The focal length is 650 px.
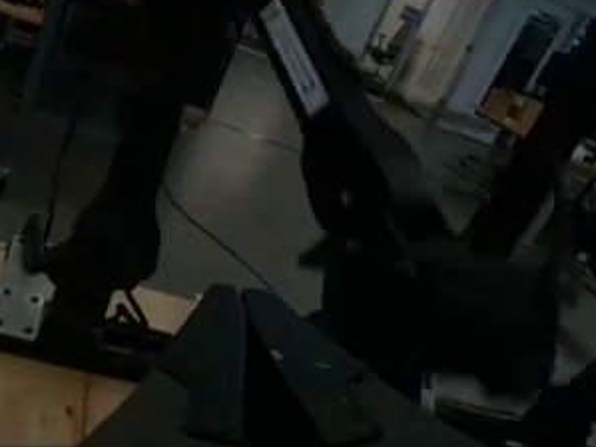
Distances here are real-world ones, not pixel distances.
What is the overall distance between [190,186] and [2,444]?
129.48 inches

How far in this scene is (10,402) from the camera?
549 mm

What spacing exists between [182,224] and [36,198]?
2.525ft

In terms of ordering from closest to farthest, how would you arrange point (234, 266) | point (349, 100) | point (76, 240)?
1. point (349, 100)
2. point (76, 240)
3. point (234, 266)

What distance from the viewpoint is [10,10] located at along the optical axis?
2.363 meters

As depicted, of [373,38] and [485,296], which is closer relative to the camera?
[485,296]

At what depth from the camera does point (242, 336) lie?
8.6 centimetres

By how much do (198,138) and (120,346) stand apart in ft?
13.338

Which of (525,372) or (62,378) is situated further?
(62,378)

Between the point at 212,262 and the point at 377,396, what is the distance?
2.989 m

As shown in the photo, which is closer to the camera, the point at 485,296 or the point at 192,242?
the point at 485,296

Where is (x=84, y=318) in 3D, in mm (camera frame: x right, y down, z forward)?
(-215, 96, 626)

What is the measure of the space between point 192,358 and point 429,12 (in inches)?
236.20

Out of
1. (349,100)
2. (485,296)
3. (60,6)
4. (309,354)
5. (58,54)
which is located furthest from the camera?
(58,54)

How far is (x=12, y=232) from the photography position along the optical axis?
7.991 feet

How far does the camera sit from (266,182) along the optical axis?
4377mm

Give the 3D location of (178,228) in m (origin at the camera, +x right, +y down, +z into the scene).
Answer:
(-0.606, 0.026, 3.200)

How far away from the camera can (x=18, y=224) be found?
2.516 metres

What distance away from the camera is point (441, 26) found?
5.745 meters

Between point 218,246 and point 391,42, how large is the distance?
3.242 metres

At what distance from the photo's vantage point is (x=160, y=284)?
2655 millimetres

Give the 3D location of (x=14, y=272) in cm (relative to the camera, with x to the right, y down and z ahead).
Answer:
(-31.3, 5.5, 67.7)

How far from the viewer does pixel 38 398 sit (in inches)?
22.45
